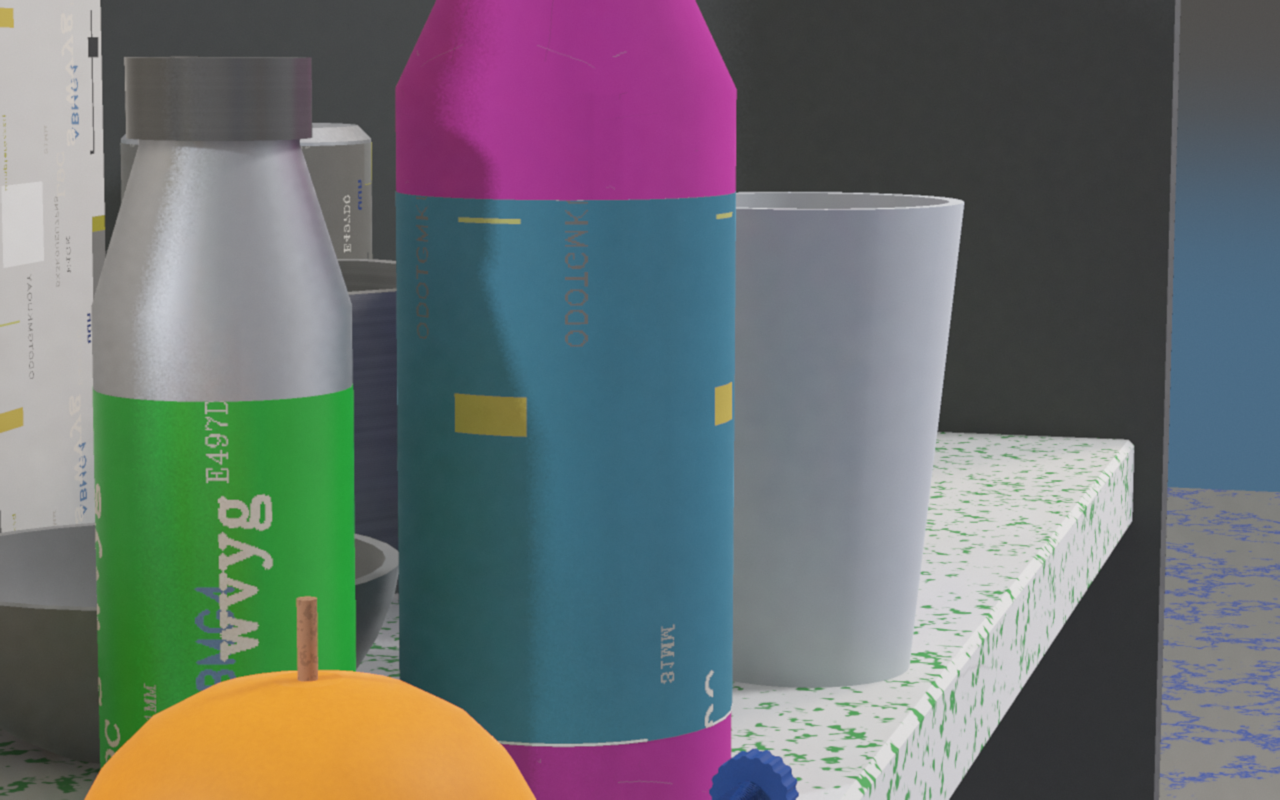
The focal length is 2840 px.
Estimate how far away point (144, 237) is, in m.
0.45
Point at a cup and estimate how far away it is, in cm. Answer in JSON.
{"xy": [835, 428], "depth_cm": 58.7}
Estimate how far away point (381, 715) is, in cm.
34.1
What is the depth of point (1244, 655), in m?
3.59
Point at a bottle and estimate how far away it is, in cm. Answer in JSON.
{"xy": [218, 394], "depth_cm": 44.6}
